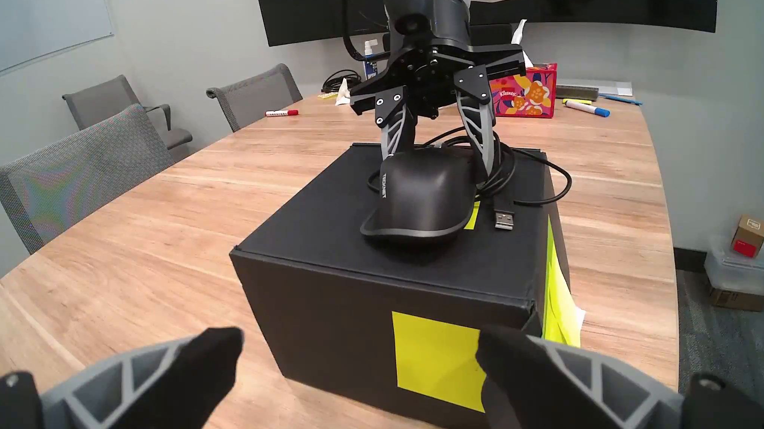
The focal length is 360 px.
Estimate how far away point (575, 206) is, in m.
0.53
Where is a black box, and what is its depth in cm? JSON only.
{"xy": [323, 288], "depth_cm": 24.1}
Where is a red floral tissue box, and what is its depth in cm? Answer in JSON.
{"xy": [527, 94], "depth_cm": 87.4}
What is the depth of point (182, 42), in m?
1.95
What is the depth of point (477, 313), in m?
0.20
